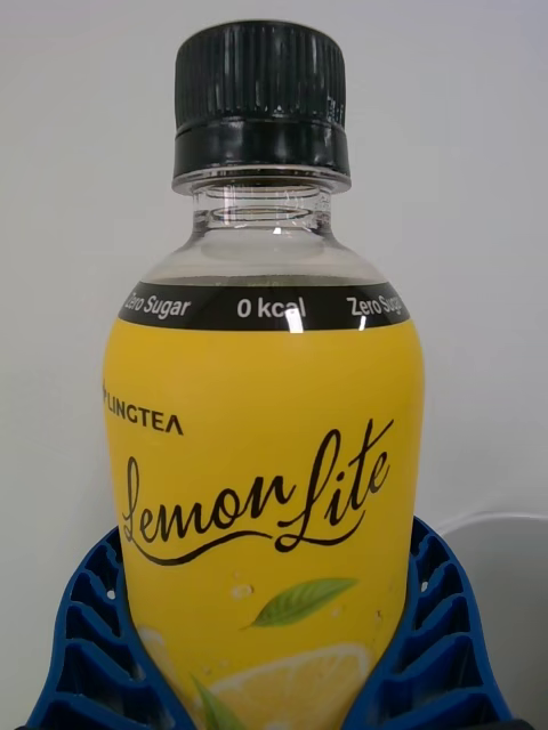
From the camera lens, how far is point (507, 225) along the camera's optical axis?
30.9 cm

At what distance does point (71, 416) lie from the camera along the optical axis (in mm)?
218

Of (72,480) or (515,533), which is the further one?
(515,533)

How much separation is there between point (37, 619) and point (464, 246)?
0.34 metres

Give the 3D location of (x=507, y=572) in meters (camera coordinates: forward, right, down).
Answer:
(0.333, 0.176, 0.153)

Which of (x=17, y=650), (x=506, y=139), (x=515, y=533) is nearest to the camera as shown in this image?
(x=17, y=650)

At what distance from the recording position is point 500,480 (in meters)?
0.36

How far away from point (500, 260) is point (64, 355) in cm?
28.7

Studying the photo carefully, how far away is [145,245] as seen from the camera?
0.726ft

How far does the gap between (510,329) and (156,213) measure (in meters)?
0.26

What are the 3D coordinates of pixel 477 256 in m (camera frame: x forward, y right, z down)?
(0.305, 0.140, -0.076)

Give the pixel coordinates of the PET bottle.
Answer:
(265, 479)

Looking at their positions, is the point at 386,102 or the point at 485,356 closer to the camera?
the point at 386,102

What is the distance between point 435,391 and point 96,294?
0.23m

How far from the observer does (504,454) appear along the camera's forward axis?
13.87 inches

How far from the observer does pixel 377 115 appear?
25.8 cm

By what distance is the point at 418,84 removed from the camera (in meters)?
0.26

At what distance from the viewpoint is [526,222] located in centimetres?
31.4
